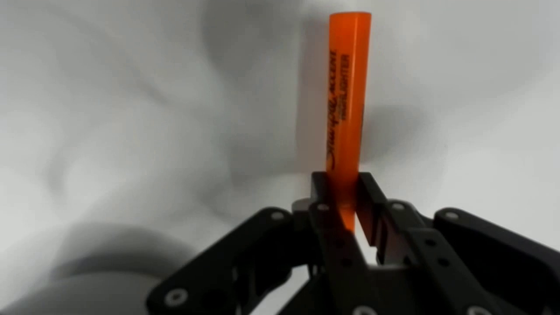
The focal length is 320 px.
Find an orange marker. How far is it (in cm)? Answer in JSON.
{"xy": [348, 23], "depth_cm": 13.1}
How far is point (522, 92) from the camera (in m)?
0.183
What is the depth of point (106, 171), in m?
0.191
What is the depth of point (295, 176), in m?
0.197
